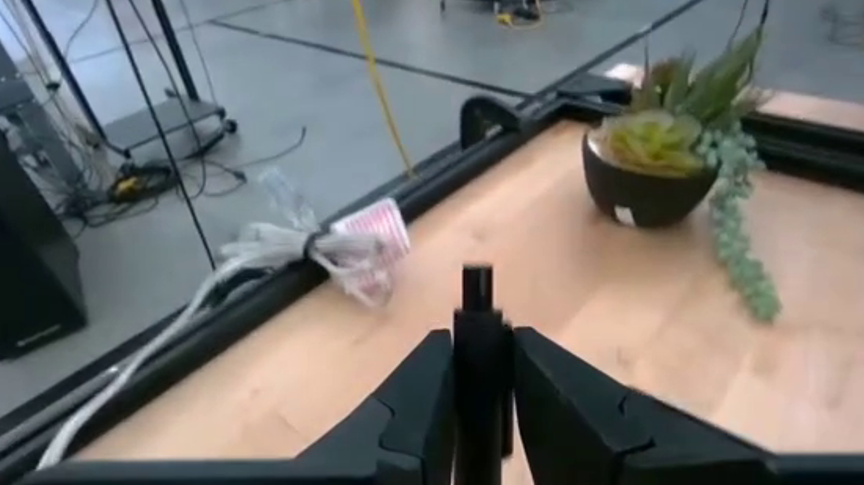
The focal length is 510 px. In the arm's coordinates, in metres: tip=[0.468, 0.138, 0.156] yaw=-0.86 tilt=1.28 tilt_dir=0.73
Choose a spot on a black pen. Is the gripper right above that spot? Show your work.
Black pen: pixel (476, 380)
Spot straight below the gripper: (476, 345)
Gap right in the image ~ -0.001 m
Gap up in the image ~ -0.009 m
Image right, in the arm's axes = (cos(yaw), sin(yaw)) = (cos(-0.86), sin(-0.86)) = (0.652, -0.758)
Image up, in the arm's axes = (-sin(yaw), cos(yaw)) = (0.758, 0.652)
Move = gap right * image right + gap up * image up = -0.001 * (0.652, -0.758) + (-0.009) * (0.758, 0.652) = (-0.007, -0.005) m
Goal = tip + move = (0.468, 0.138) + (-0.007, -0.005) = (0.461, 0.133) m
Length of the move = sqrt((-0.007)**2 + (-0.005)**2) = 0.009 m
Lined up (within 0.02 m)? 0.009 < 0.02, so yes
